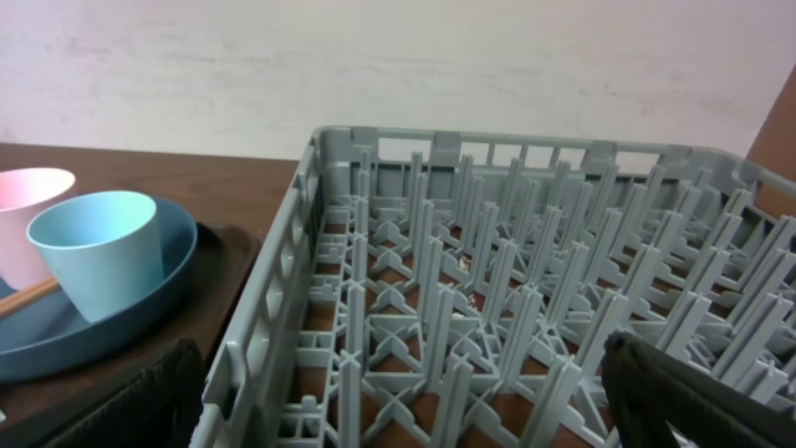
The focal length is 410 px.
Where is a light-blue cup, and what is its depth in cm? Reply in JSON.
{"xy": [83, 255], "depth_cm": 25.8}
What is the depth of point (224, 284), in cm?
36.3
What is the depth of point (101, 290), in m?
0.278
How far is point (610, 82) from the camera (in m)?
0.549
